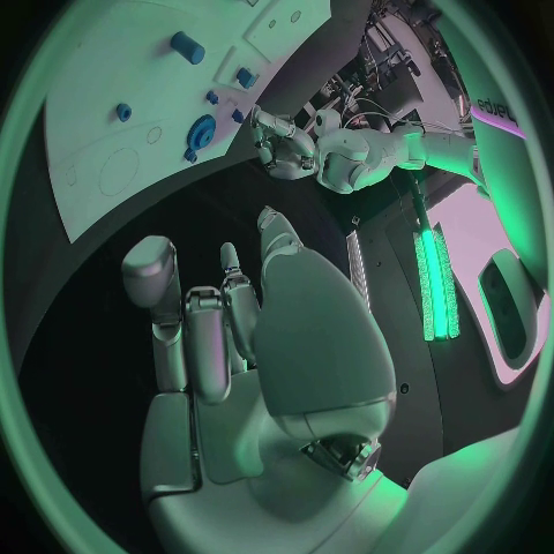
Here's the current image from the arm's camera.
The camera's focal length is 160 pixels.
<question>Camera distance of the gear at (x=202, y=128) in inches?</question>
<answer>The camera is 8.1 inches from the gear at (x=202, y=128).</answer>
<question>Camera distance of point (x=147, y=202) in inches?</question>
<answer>The camera is 9.4 inches from point (x=147, y=202).</answer>
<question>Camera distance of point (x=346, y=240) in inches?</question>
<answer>The camera is 99.4 inches from point (x=346, y=240).</answer>
